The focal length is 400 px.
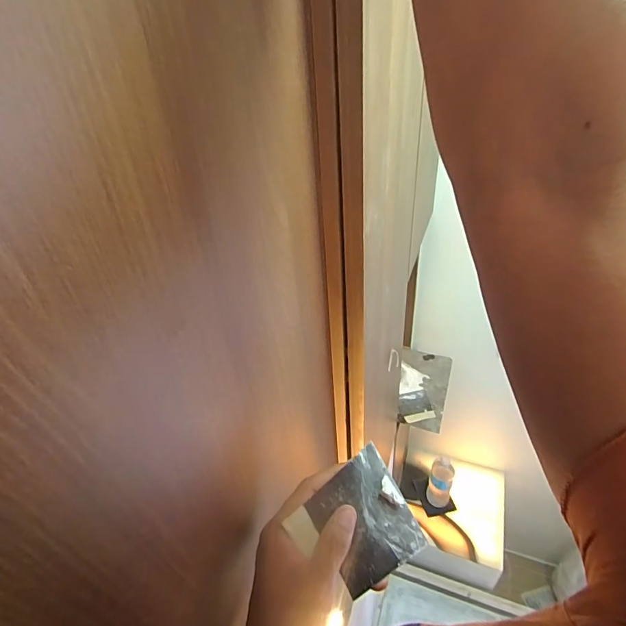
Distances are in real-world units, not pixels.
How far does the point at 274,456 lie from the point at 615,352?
27.8cm

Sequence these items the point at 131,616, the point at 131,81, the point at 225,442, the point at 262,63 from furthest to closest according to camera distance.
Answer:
1. the point at 225,442
2. the point at 262,63
3. the point at 131,616
4. the point at 131,81

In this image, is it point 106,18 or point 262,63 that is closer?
point 106,18

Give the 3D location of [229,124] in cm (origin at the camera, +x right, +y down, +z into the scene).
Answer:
(-4.5, -10.1, 21.6)

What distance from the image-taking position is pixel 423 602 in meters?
1.476

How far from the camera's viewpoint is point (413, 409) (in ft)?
3.866

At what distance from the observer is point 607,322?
0.160m

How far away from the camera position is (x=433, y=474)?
4.784 feet

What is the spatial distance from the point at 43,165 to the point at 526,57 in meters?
0.195

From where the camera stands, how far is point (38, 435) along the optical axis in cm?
13.7

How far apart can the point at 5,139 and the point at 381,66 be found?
30.1 centimetres

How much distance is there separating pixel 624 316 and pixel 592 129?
0.264 feet

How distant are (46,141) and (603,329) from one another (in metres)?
0.211

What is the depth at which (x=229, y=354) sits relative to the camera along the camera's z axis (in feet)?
0.829

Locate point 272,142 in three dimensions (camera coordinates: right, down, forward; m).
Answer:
(-0.026, -0.111, 0.261)

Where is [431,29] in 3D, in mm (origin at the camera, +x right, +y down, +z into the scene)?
(61, -146, 207)

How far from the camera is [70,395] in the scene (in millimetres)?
147

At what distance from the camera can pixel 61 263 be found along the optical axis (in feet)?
0.444

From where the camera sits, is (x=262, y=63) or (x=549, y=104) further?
(x=262, y=63)

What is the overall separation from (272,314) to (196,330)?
9.7 cm

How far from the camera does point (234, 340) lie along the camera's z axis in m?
0.256

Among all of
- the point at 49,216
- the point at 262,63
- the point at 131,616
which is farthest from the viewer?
the point at 262,63
